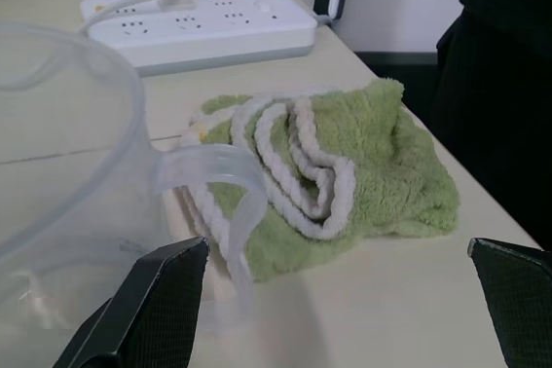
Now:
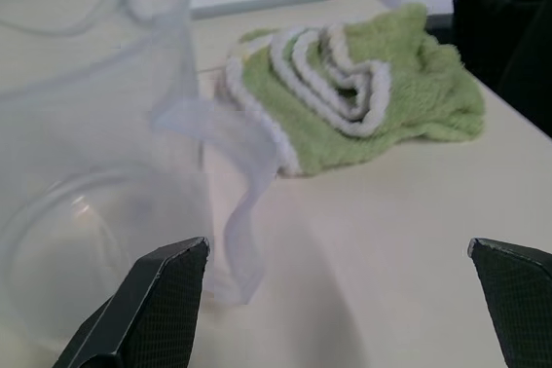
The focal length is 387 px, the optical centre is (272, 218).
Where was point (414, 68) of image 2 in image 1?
[386, 153]
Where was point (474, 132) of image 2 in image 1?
[447, 228]
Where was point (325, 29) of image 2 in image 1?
[293, 103]
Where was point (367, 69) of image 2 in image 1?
[331, 165]
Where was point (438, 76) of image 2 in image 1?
[408, 174]
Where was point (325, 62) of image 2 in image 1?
[291, 141]
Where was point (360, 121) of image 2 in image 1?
[321, 223]
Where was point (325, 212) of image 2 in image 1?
[275, 331]
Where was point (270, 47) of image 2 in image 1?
[231, 122]
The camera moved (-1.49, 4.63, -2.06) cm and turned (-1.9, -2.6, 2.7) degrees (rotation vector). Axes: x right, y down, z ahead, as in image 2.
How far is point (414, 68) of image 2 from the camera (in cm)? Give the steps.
Match in image 1: (386, 153)
Lens distortion: small
With the camera's turn undone = (386, 153) rotated by (1.9, 2.6, -2.7) degrees = (403, 133)
Disparity in y = 133 - 68 = 65 px
Pixels from centre = 133 - 218 = -85 px
Depth = (focal length × move down - pixels from centre × move ahead) / disparity = (387 × 4.63 - (-85) × (-2.06)) / 65 = (1791.81 - 175.1) / 65 = 1616.71 / 65 = 24.9 cm
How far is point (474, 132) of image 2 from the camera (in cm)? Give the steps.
Match in image 1: (447, 228)
Lens distortion: small
With the camera's turn undone = (447, 228) rotated by (1.9, 2.6, -2.7) degrees = (469, 206)
Disparity in y = 206 - 132 = 74 px
Pixels from centre = 206 - 218 = -12 px
Depth = (focal length × move down - pixels from centre × move ahead) / disparity = (387 × 4.63 - (-12) × (-2.06)) / 74 = (1791.81 - 24.72) / 74 = 1767.09 / 74 = 23.9 cm
